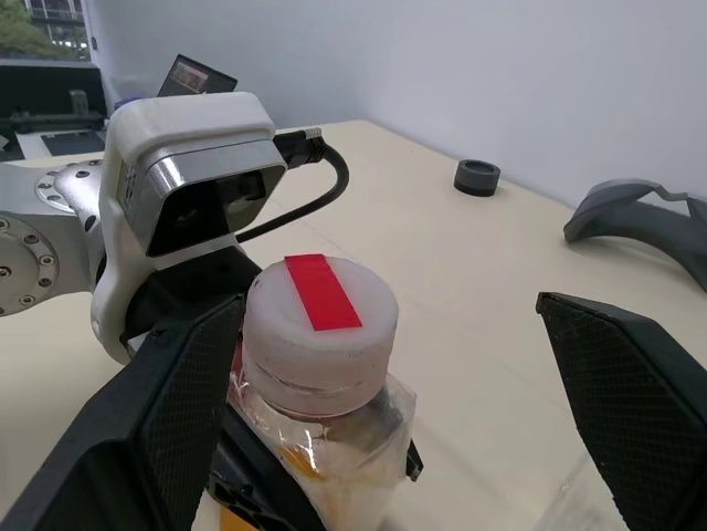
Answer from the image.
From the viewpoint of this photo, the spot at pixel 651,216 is 0.503 metres away.
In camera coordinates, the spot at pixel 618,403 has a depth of 0.073 metres.
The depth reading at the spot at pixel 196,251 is 0.165 metres.
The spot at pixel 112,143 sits 0.120 metres from the camera.
